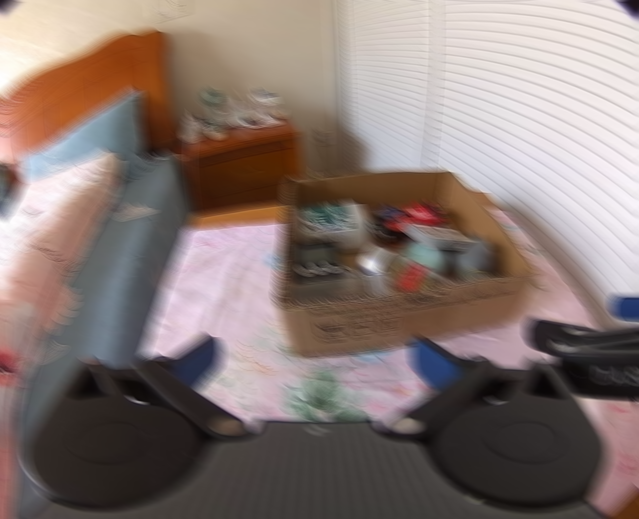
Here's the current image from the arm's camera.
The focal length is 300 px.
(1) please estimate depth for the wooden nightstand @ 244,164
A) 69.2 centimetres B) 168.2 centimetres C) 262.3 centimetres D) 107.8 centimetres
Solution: D
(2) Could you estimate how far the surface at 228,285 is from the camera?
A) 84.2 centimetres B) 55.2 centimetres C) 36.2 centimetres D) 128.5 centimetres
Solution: C
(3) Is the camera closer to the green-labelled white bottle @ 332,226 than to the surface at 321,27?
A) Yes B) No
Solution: A
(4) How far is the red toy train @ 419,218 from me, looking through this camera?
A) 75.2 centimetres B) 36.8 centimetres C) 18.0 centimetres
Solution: B
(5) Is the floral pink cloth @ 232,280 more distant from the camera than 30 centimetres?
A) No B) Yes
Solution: B
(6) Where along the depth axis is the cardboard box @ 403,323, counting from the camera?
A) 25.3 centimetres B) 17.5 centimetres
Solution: A
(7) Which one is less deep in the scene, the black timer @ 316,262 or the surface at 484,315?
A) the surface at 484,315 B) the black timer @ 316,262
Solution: A
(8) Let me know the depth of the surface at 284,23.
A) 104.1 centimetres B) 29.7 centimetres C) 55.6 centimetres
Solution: A
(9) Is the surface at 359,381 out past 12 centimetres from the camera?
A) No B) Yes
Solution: B
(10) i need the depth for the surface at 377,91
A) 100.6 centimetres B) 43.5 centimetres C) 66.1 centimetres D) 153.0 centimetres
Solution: A
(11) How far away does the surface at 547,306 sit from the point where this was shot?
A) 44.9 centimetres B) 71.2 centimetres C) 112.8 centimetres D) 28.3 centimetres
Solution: D
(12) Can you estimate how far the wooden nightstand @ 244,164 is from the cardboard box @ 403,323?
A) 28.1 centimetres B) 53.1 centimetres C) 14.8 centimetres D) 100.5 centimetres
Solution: D
